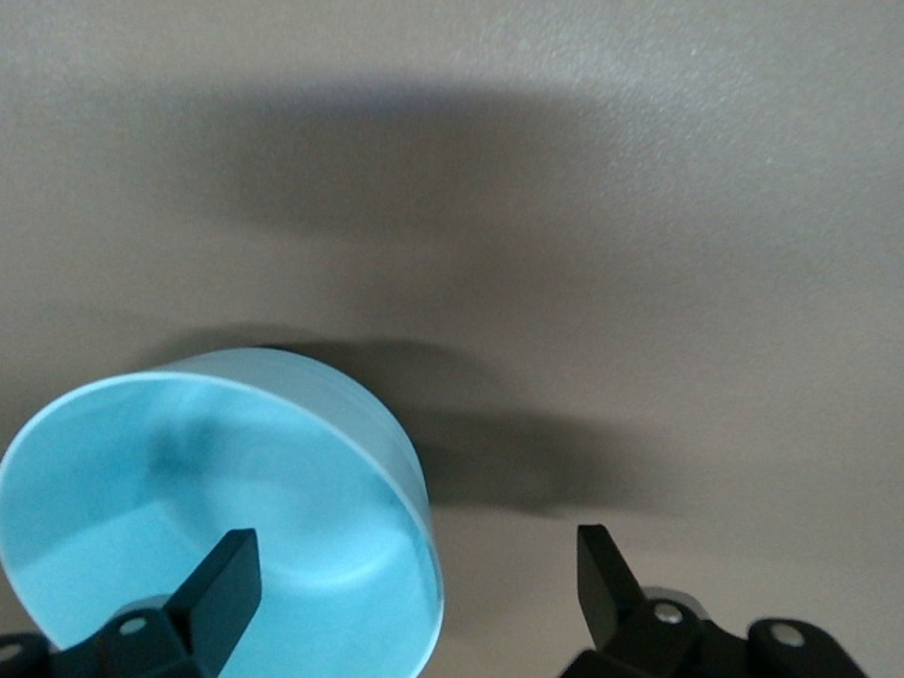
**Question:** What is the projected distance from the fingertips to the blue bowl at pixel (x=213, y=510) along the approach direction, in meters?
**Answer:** 0.028 m

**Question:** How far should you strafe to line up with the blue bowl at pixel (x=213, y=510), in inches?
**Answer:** Left 2.9 in

